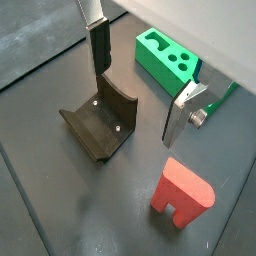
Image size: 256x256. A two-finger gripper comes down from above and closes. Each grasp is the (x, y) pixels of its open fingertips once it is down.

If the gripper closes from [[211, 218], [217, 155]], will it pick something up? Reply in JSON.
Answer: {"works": false, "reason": "slips"}

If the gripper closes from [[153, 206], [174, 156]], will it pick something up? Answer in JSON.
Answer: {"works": true}

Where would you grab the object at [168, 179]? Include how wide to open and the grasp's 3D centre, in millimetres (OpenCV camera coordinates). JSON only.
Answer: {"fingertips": [[174, 229], [186, 162]], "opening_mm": 75, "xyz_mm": [77, 67, 214]}

